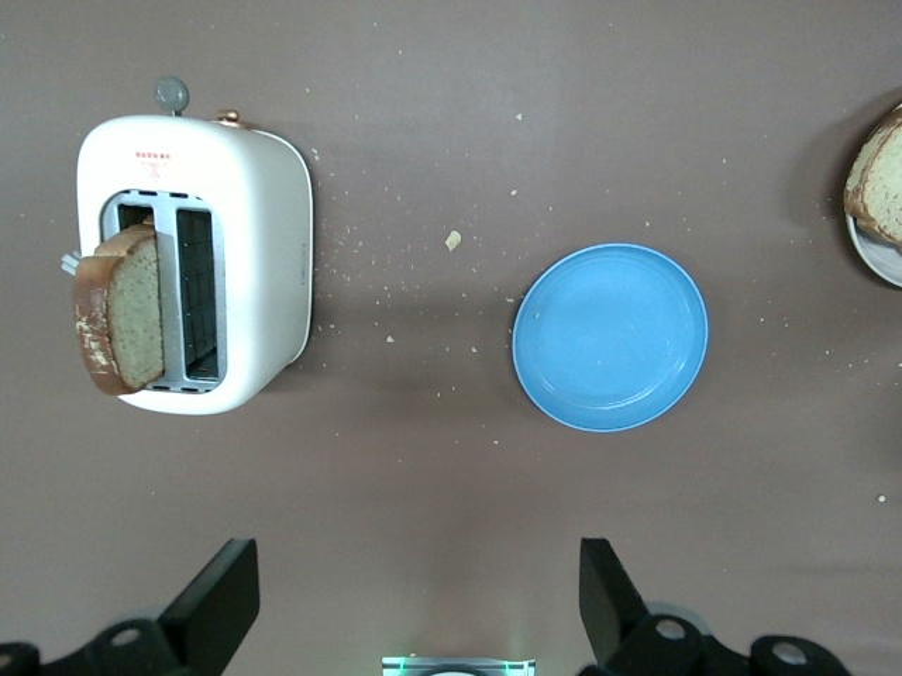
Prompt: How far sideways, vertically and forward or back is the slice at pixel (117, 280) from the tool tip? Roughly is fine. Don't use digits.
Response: Twenty centimetres left, nine centimetres up, nineteen centimetres forward

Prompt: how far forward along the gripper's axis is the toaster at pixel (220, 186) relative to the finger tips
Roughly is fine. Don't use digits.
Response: Twenty-three centimetres

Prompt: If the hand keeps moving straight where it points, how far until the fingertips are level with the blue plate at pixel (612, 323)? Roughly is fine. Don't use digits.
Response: Forty-one centimetres

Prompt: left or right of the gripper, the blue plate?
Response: Right

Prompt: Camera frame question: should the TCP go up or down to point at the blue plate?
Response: Up

